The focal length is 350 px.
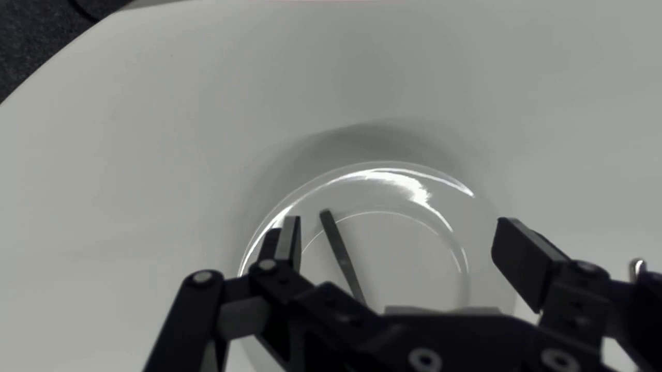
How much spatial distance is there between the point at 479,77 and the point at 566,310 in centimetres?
26.9

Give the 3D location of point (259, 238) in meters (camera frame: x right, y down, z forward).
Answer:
(-0.055, 0.045, 0.298)

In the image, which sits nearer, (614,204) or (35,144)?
(35,144)

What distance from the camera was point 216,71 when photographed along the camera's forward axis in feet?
0.967

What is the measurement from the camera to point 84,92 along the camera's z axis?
0.289 metres

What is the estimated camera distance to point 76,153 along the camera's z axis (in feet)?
0.971

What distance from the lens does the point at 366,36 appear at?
300 millimetres

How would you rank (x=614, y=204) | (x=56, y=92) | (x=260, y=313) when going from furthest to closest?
(x=614, y=204)
(x=56, y=92)
(x=260, y=313)

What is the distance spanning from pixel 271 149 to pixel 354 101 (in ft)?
0.275

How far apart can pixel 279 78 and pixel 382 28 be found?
0.097 meters

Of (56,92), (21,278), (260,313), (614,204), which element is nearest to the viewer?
(260,313)

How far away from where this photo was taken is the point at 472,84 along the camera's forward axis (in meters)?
0.314

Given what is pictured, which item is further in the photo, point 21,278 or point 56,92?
point 21,278

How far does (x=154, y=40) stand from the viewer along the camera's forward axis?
0.941 ft

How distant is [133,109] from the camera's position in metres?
0.294

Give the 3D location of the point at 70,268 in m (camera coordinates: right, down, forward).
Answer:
(-0.224, 0.073, 0.312)

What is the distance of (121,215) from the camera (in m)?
0.308

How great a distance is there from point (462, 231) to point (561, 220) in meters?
0.104

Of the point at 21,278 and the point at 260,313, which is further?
the point at 21,278

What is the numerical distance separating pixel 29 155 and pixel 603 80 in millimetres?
503

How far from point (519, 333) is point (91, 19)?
127.4 cm

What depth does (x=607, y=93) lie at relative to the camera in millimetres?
324

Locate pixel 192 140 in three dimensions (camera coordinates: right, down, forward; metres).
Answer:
(-0.114, -0.039, 0.302)
